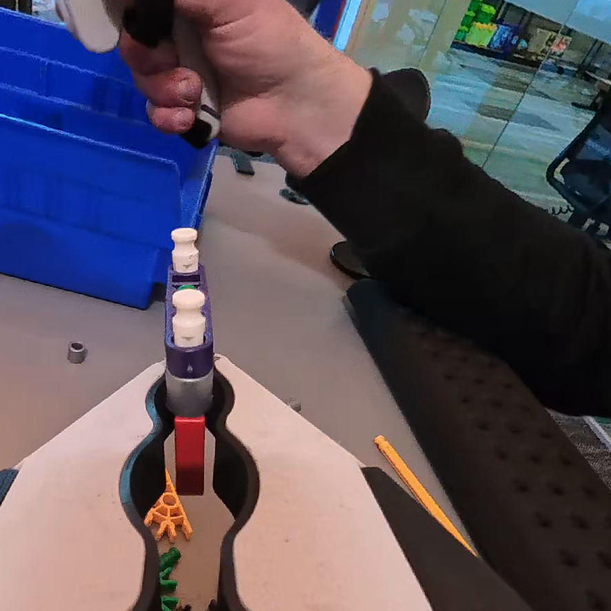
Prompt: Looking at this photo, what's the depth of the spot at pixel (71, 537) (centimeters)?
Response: The camera is 7.1 cm from the spot at pixel (71, 537).

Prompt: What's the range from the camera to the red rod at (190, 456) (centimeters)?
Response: 11.5 cm, roughly.

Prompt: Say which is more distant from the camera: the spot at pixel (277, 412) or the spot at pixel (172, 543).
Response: It would be the spot at pixel (172, 543).

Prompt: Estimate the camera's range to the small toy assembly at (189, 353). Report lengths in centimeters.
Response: It's 10.6 cm away.

